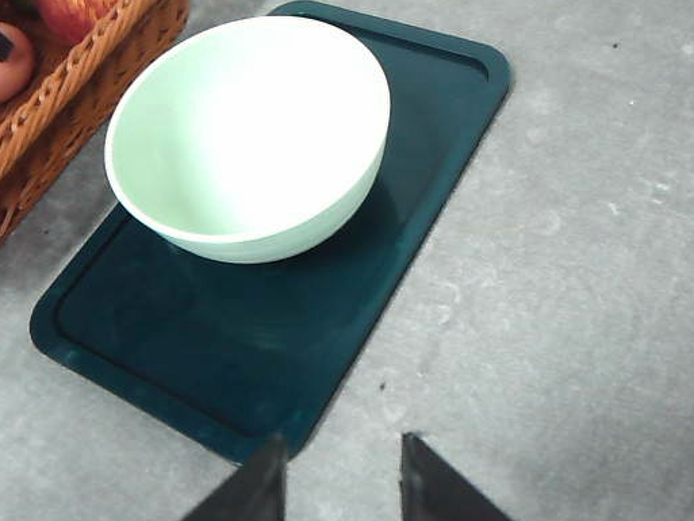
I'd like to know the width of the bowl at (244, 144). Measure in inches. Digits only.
4.9
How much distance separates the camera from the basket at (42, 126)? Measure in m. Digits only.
0.308
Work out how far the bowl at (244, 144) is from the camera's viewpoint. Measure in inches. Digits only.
13.0
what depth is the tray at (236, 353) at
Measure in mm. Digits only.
295
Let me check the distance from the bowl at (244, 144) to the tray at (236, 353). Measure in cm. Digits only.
11.6
